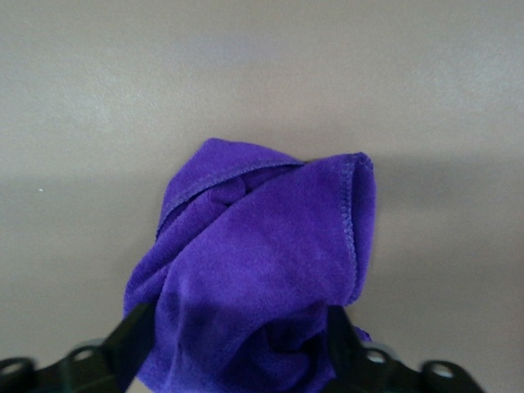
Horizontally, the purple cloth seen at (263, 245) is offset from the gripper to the right.
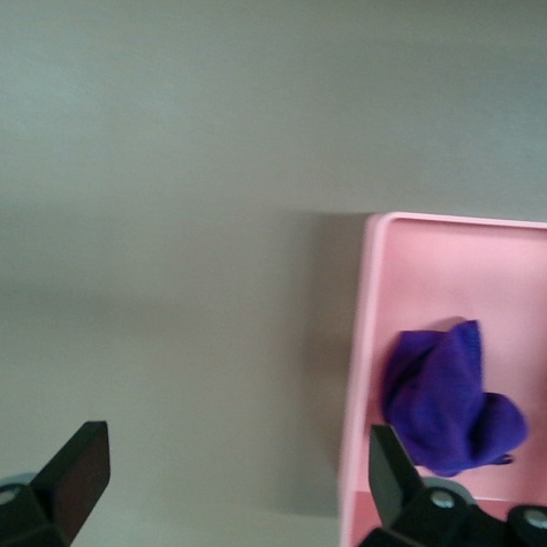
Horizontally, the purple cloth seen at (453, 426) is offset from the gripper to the right.
